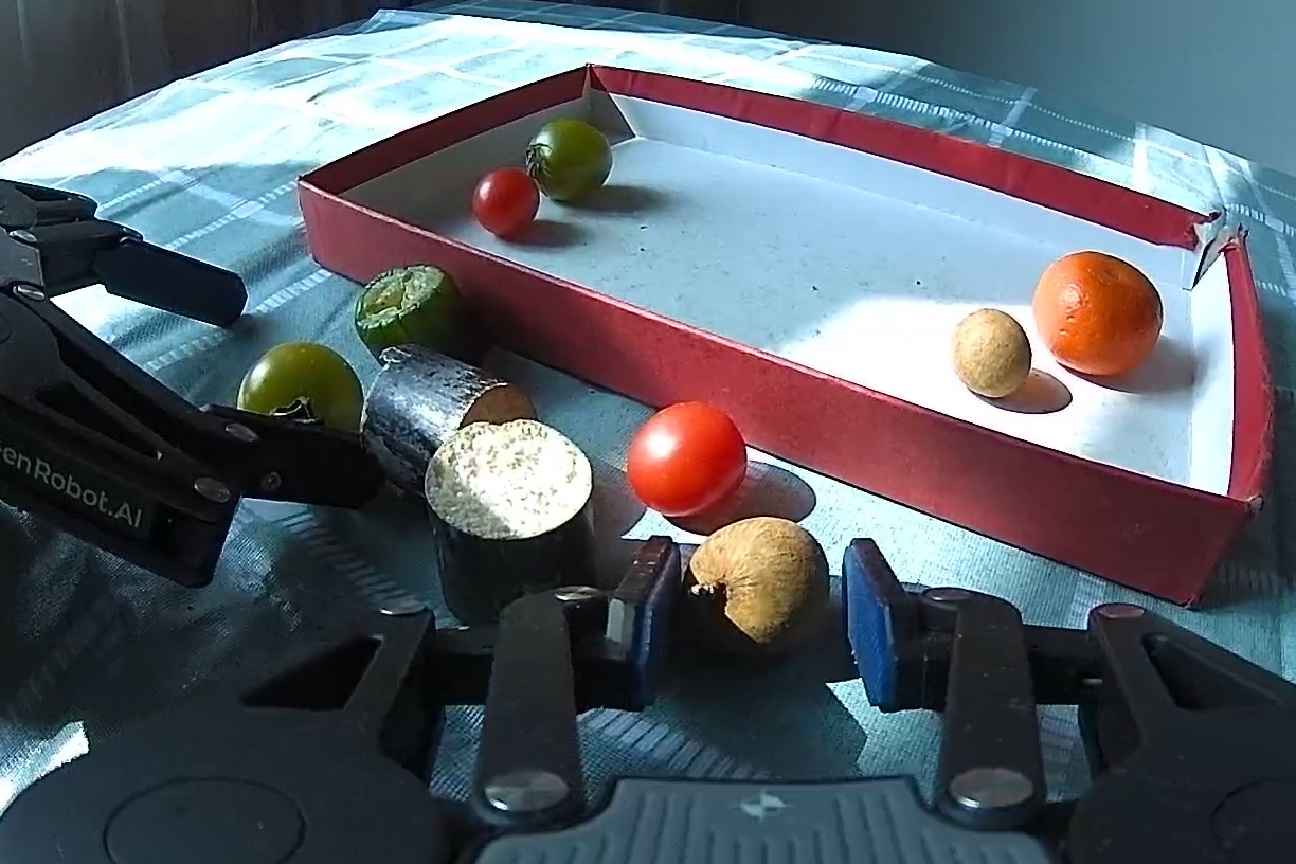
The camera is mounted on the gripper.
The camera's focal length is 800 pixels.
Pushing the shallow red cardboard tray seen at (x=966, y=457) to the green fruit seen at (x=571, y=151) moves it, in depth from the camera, farther
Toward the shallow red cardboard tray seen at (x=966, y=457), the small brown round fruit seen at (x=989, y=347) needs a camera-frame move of 2 centimetres left, 3 centimetres down and 5 centimetres back.
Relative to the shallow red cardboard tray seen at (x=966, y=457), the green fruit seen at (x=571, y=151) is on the left in the image.
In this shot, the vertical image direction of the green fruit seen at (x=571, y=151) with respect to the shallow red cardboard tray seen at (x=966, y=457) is up.
